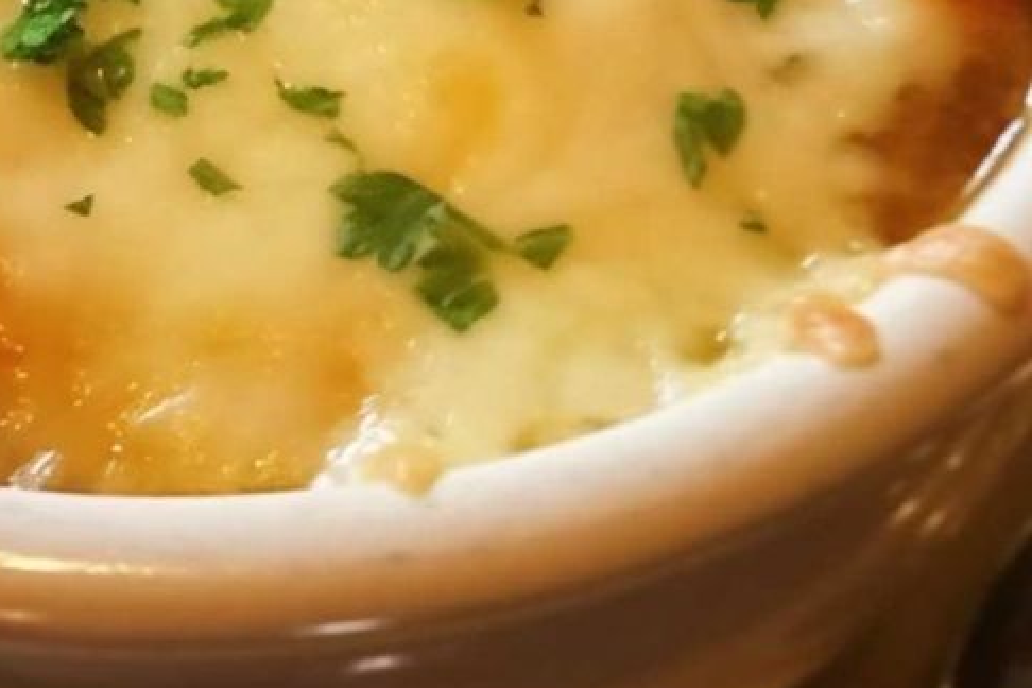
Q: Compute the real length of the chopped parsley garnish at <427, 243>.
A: Looks like 0.017 metres.
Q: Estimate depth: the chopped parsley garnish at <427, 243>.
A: 0.242 metres, roughly.
